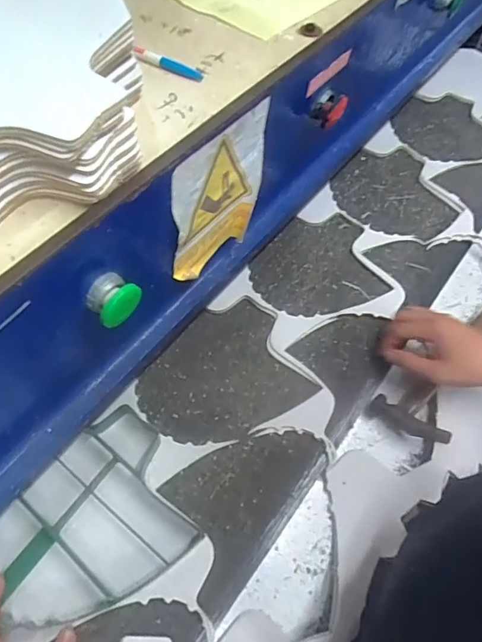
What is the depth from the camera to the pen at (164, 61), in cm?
42.1
